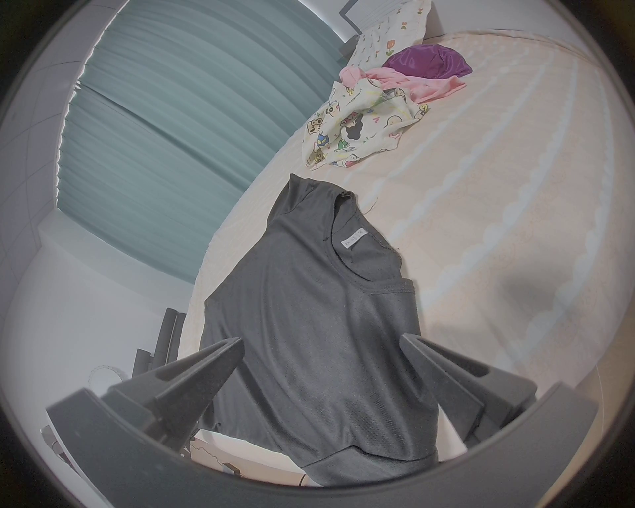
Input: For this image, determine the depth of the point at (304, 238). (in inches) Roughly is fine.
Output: The camera is separated from the point at (304, 238) by 11 inches.
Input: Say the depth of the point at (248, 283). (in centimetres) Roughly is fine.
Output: Measured from the camera, the point at (248, 283) is 37 centimetres away.
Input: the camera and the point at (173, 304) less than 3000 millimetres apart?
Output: Yep.
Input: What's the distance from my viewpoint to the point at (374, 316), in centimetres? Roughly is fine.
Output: In camera coordinates, the point at (374, 316) has a depth of 15 centimetres.
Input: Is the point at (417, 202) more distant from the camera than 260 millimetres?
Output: Nope.
